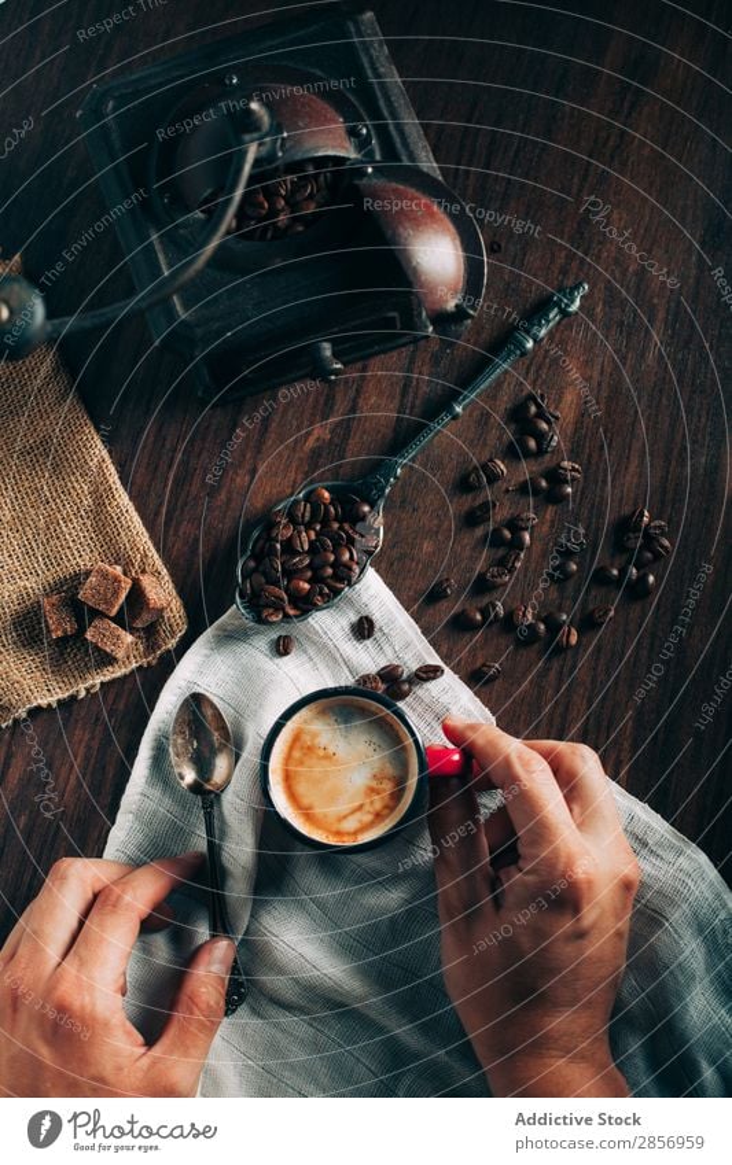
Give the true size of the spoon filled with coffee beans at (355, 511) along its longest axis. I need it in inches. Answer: 8 in
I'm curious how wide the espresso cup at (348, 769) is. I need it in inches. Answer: 3 in
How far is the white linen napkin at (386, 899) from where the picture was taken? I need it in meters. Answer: 0.70 m
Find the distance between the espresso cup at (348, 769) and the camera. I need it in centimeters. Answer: 69 cm
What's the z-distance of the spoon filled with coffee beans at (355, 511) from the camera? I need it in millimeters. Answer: 706 mm
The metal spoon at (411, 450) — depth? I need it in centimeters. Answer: 71 cm
